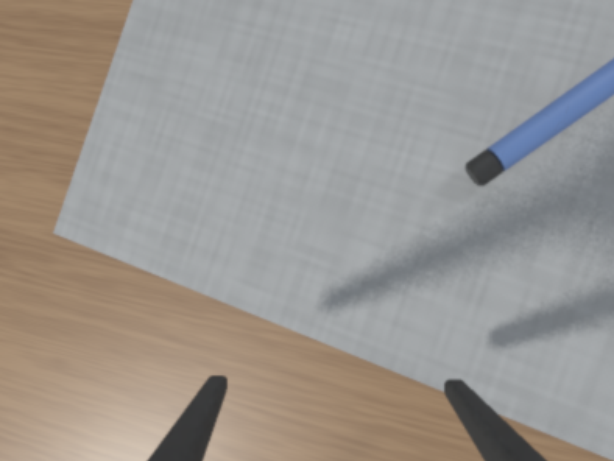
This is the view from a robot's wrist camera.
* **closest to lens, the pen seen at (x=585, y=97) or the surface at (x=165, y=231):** pen seen at (x=585, y=97)
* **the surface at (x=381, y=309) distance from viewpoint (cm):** 15.7
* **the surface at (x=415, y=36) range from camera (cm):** 16.2
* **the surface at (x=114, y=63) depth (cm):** 18.7
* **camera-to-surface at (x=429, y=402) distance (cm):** 15.3
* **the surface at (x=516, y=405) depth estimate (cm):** 14.6
